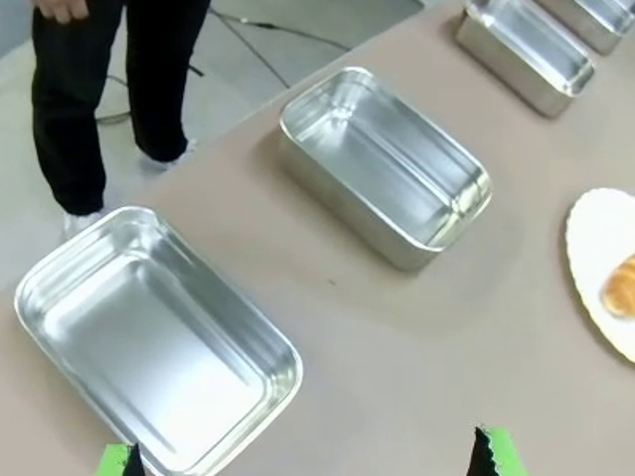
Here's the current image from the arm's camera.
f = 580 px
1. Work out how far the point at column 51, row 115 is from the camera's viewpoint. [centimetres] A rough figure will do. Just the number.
105
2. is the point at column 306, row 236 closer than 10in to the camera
no
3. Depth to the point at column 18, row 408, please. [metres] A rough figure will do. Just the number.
0.36
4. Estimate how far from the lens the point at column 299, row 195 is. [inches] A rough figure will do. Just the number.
20
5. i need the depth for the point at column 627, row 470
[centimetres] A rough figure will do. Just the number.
48
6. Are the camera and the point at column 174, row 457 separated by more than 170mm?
yes
